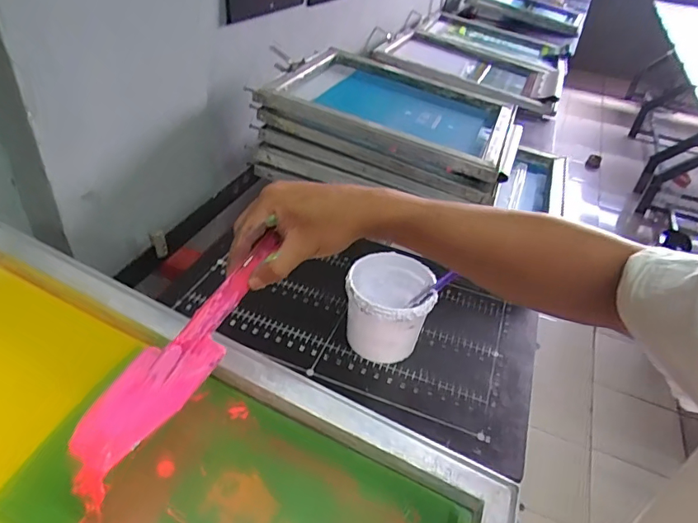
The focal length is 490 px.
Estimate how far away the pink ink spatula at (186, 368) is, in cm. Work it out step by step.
Endpoints: (69, 454), (280, 243)
Physical size ~ 23.7 cm
Size in pixels = sqrt((280 - 69)**2 + (454 - 243)**2) = 298 px
Depth = focal length * physical size / size in pixels = 490 * 23.7 / 298 = 39.0 cm
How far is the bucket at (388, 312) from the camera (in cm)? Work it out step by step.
Endpoints: (390, 252), (390, 364)
Physical size ~ 16.9 cm
Size in pixels = 364 - 252 = 112 px
Depth = focal length * physical size / size in pixels = 490 * 16.9 / 112 = 73.9 cm
